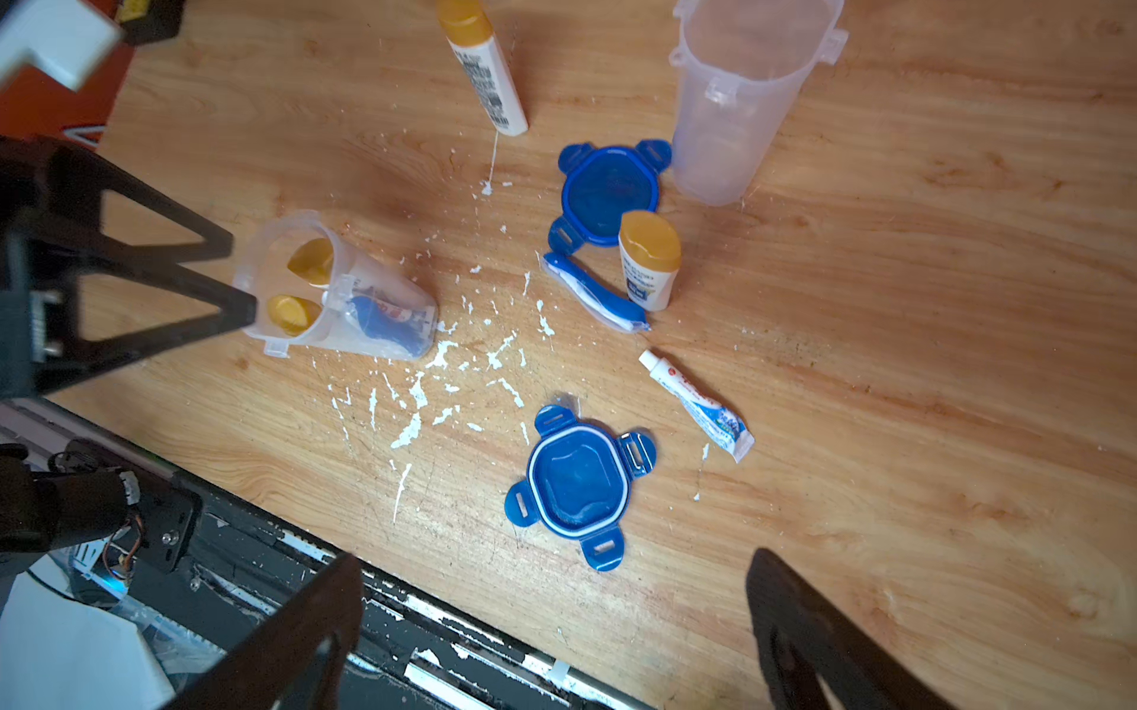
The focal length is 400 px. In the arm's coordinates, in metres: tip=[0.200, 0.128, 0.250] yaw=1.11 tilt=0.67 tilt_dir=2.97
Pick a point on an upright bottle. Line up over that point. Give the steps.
Upright bottle: at (649, 258)
Spot straight below the gripper: (621, 468)
Gap right in the image ≈ 0.025 m
Gap up in the image ≈ 0.120 m
Image right, in the arm's axes = (cos(yaw), sin(yaw)) = (cos(1.11), sin(1.11)) = (0.445, 0.896)
Image up, in the arm's axes = (-sin(yaw), cos(yaw)) = (-0.896, 0.445)
Move = gap right * image right + gap up * image up = 0.025 * (0.445, 0.896) + 0.120 * (-0.896, 0.445) = (-0.096, 0.076) m
Goal = tip + move = (0.200, 0.128) + (-0.096, 0.076) = (0.104, 0.204) m
Length of the move = sqrt((-0.096)^2 + 0.076^2) = 0.122 m
Lined up already (within 0.02 m)? 0.122 >= 0.02, so no
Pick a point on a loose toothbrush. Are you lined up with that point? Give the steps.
Loose toothbrush: at (594, 293)
Spot straight below the gripper: (621, 468)
Gap right in the image ≈ -0.020 m
Gap up in the image ≈ 0.134 m
Image right, in the arm's axes = (cos(yaw), sin(yaw)) = (cos(1.11), sin(1.11)) = (0.445, 0.896)
Image up, in the arm's axes = (-sin(yaw), cos(yaw)) = (-0.896, 0.445)
Move = gap right * image right + gap up * image up = -0.020 * (0.445, 0.896) + 0.134 * (-0.896, 0.445) = (-0.129, 0.042) m
Goal = tip + move = (0.200, 0.128) + (-0.129, 0.042) = (0.071, 0.170) m
Length of the move = sqrt((-0.129)^2 + 0.042^2) = 0.136 m
Lined up (within 0.02 m)? 0.136 >= 0.02, so no
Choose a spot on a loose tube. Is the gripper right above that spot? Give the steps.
Loose tube: at (696, 406)
Spot straight below the gripper: (621, 468)
Gap right in the image ≈ 0.058 m
Gap up in the image ≈ 0.045 m
Image right, in the arm's axes = (cos(yaw), sin(yaw)) = (cos(1.11), sin(1.11)) = (0.445, 0.896)
Image up, in the arm's axes = (-sin(yaw), cos(yaw)) = (-0.896, 0.445)
Move = gap right * image right + gap up * image up = 0.058 * (0.445, 0.896) + 0.045 * (-0.896, 0.445) = (-0.015, 0.072) m
Goal = tip + move = (0.200, 0.128) + (-0.015, 0.072) = (0.185, 0.200) m
Length of the move = sqrt((-0.015)^2 + 0.072^2) = 0.074 m
Lined up (within 0.02 m)? 0.074 >= 0.02, so no
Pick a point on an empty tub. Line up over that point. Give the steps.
Empty tub: at (731, 104)
Spot straight below the gripper: (621, 468)
Gap right in the image ≈ 0.072 m
Gap up in the image ≈ 0.195 m
Image right, in the arm's axes = (cos(yaw), sin(yaw)) = (cos(1.11), sin(1.11)) = (0.445, 0.896)
Image up, in the arm's axes = (-sin(yaw), cos(yaw)) = (-0.896, 0.445)
Move = gap right * image right + gap up * image up = 0.072 * (0.445, 0.896) + 0.195 * (-0.896, 0.445) = (-0.143, 0.151) m
Goal = tip + move = (0.200, 0.128) + (-0.143, 0.151) = (0.057, 0.279) m
Length of the move = sqrt((-0.143)^2 + 0.151^2) = 0.208 m
Lined up already (within 0.02 m)? 0.208 >= 0.02, so no
